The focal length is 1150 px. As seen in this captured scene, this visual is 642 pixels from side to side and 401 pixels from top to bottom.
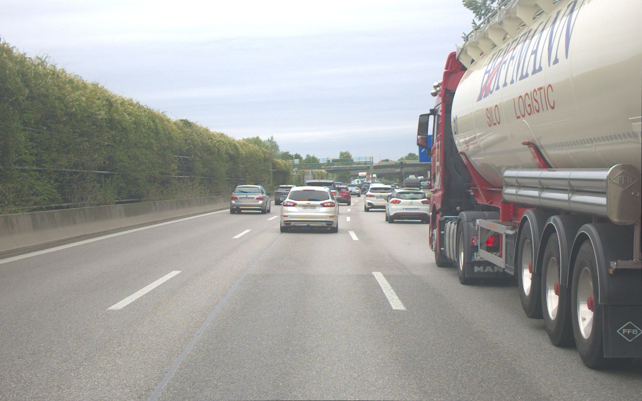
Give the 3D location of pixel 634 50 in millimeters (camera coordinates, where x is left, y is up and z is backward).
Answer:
(-2227, 1021, -8091)

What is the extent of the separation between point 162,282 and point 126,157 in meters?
23.1

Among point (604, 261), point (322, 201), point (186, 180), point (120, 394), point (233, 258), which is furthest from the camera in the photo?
point (186, 180)

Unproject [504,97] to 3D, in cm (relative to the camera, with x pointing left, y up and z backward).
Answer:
(-227, 120, -1401)

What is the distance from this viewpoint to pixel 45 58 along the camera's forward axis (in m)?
29.8

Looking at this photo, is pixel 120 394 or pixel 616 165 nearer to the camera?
pixel 120 394

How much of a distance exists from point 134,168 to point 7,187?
1706 cm

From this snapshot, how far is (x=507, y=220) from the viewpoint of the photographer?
1601cm

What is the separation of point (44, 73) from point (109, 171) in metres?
8.65

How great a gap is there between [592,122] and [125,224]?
27895 millimetres

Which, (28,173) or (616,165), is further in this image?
(28,173)

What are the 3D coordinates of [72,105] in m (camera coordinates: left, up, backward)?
(6.72, 2.46, -31.23)

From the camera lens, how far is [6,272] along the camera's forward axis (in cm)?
1898

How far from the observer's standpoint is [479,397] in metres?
8.40

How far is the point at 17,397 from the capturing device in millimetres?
8087

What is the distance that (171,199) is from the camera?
46013 mm

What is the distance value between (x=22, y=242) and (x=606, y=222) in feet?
56.9

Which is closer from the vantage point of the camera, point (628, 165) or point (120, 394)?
point (120, 394)

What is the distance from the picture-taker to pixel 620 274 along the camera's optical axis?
855 cm

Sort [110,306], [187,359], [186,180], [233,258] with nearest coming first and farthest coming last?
[187,359]
[110,306]
[233,258]
[186,180]

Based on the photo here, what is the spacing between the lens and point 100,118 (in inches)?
1379

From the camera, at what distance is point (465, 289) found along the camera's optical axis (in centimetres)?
1687

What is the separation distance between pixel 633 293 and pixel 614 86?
166 cm
